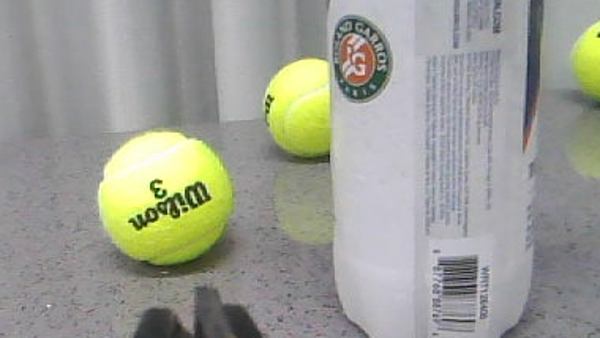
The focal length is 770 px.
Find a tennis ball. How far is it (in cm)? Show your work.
Pixel: (166, 193)
Opposite edges: (98, 198), (232, 198)
Size in the image = 232 - 98 = 134 px
Real size ~ 6.7 cm
Depth = focal length * real size / size in the image = 770 * 6.7 / 134 = 38.5 cm
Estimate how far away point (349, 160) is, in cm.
28.5
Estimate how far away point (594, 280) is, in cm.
34.3
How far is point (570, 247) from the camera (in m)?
0.375
